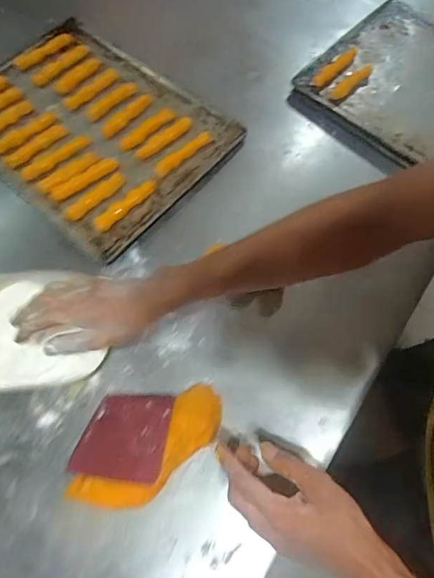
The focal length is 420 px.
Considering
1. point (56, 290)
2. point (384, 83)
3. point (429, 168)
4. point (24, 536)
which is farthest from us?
point (384, 83)

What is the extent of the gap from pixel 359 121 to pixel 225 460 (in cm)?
57.8

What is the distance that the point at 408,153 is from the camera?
25.84 inches

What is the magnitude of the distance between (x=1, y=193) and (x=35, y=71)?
0.883 feet

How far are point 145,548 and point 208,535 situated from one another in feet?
0.24

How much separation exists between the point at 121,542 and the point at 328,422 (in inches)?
10.81

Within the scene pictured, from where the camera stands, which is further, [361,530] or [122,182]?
[122,182]

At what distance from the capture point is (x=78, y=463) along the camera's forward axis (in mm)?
515

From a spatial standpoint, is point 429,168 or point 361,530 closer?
point 429,168

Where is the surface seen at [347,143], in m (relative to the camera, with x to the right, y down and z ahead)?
(0.226, -0.253, 0.683)

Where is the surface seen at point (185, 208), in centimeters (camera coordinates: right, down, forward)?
(-4.8, -13.0, 65.6)

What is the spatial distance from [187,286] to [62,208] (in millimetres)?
332

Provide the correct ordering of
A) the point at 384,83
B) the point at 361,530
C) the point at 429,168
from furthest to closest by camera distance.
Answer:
1. the point at 384,83
2. the point at 361,530
3. the point at 429,168

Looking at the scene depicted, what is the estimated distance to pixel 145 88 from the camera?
28.72 inches

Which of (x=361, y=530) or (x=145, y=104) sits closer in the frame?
(x=361, y=530)

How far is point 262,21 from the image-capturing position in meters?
0.79

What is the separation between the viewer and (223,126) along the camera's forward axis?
2.279 feet

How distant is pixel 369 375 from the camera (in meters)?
0.55

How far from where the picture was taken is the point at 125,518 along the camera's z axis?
51.6cm

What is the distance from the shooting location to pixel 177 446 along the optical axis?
48.7 centimetres

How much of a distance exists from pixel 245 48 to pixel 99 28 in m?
0.53

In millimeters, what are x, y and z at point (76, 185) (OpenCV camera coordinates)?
(-216, -164, 654)

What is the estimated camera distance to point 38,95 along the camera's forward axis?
2.439ft
